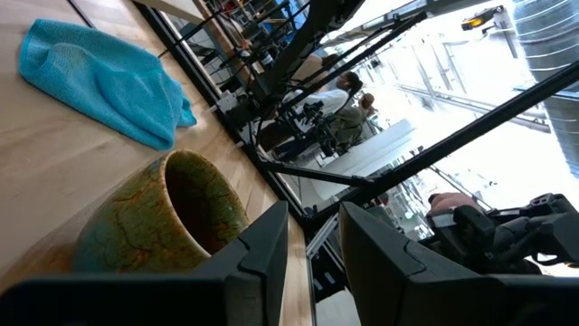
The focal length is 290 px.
- How much should the hand move in the plane normal to the approach direction to point right at the tan-brown mug at column 173, row 217? (in cm) Leave out the unit. Use signs: + is right and up.
= [-8.0, -3.3]
- What forward advance puts the fingertips level with the tan-brown mug at column 173, row 217? (in cm) Leave out the unit.
= 5.5
